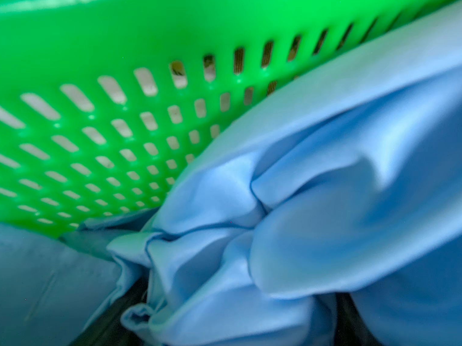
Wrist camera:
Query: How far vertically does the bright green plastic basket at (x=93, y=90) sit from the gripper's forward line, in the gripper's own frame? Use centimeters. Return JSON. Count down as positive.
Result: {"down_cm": -8.1}
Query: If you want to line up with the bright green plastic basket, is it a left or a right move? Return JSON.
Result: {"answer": "left"}
